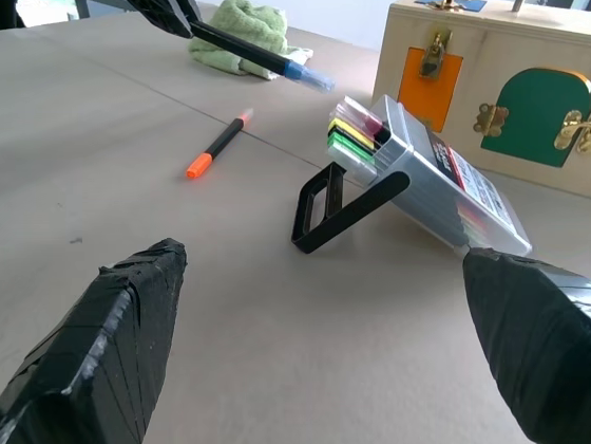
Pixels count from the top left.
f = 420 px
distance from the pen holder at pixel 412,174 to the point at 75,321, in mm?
Around 224mm.
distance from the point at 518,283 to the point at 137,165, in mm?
Around 354mm.
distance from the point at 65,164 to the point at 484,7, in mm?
Around 403mm.
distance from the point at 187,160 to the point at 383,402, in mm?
Around 274mm.
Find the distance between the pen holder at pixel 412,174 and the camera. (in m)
Around 0.256m.
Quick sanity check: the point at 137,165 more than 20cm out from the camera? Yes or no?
Yes.
